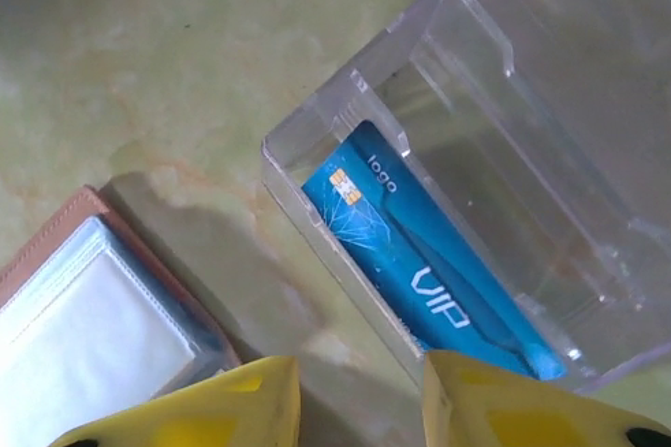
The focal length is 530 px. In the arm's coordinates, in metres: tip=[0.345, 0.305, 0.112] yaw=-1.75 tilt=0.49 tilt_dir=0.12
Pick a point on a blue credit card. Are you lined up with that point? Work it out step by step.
Blue credit card: at (376, 207)
Where the gripper would land: (396, 294)
Offset right in the picture ≈ -0.005 m
Offset up in the picture ≈ 0.028 m
Picture right, in the arm's axes = (cos(yaw), sin(yaw)) = (cos(-1.75), sin(-1.75)) = (-0.178, -0.984)
Picture up, in the arm's axes = (-sin(yaw), cos(yaw)) = (0.984, -0.178)
Move = offset right × picture right + offset up × picture up = -0.005 × (-0.178, -0.984) + 0.028 × (0.984, -0.178) = (0.028, 0.000) m
New position = tip + move = (0.345, 0.305) + (0.028, 0.000) = (0.373, 0.305) m
Length of the move = √(0.028² + 0.000²) = 0.028 m
Lined up (within 0.02 m)? 0.028 ≥ 0.02, so no
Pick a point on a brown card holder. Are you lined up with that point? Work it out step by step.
Brown card holder: at (88, 204)
Where the gripper would land: (396, 294)
Offset right in the picture ≈ -0.118 m
Offset up in the picture ≈ 0.029 m
Picture right, in the arm's axes = (cos(yaw), sin(yaw)) = (cos(-1.75), sin(-1.75)) = (-0.178, -0.984)
Picture up, in the arm's axes = (-sin(yaw), cos(yaw)) = (0.984, -0.178)
Move = offset right × picture right + offset up × picture up = -0.118 × (-0.178, -0.984) + 0.029 × (0.984, -0.178) = (0.050, 0.111) m
New position = tip + move = (0.345, 0.305) + (0.050, 0.111) = (0.395, 0.416) m
Length of the move = √(0.050² + 0.111²) = 0.122 m
Lined up (within 0.02 m)? 0.122 ≥ 0.02, so no
